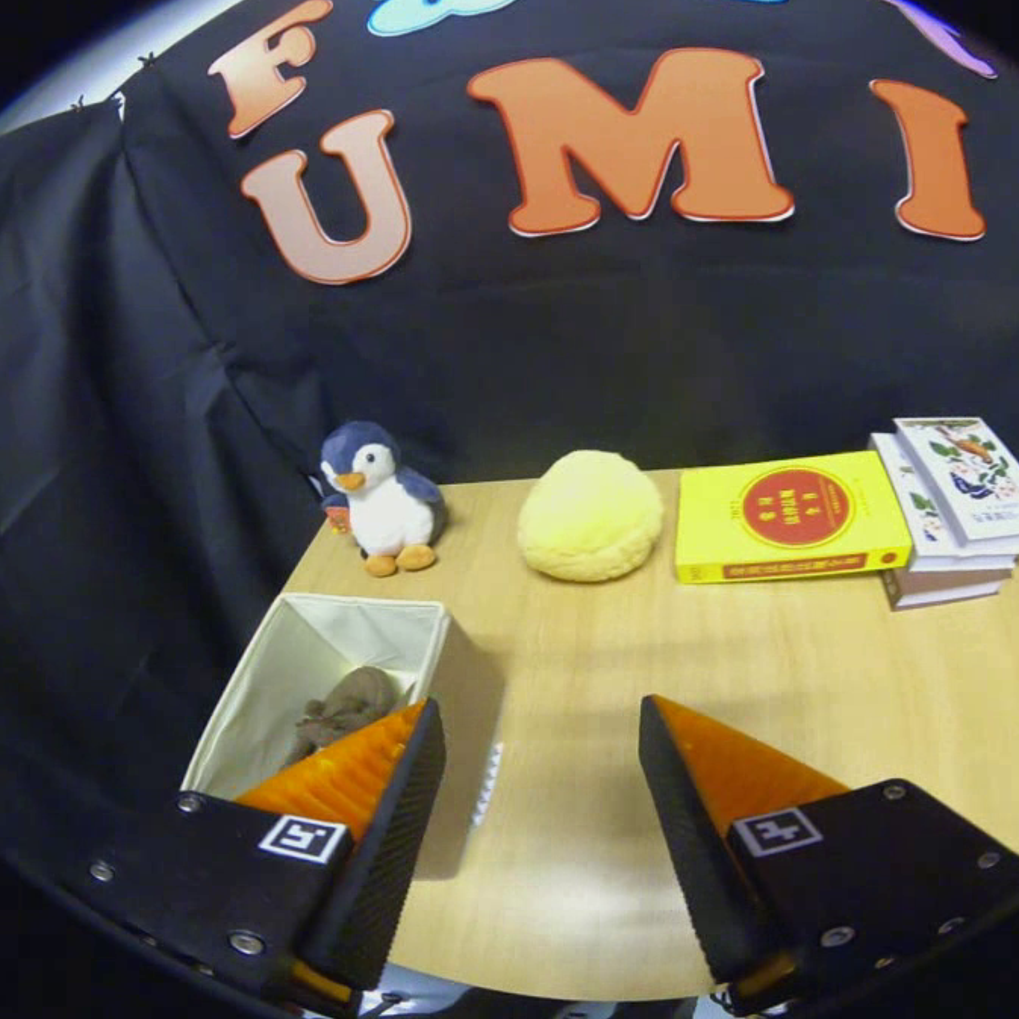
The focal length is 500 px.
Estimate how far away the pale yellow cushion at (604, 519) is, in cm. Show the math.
Actual size: about 15.7 cm
Edge pixels: (522, 506), (662, 529)
Size in pixels = sqrt((662 - 522)^2 + (529 - 506)^2) = 142 px
Depth = focal length * actual size / size in pixels = 500 * 15.7 / 142 = 55.3 cm
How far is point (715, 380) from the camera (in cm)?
65.2
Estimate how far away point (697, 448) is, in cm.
74.0
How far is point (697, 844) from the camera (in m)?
0.074
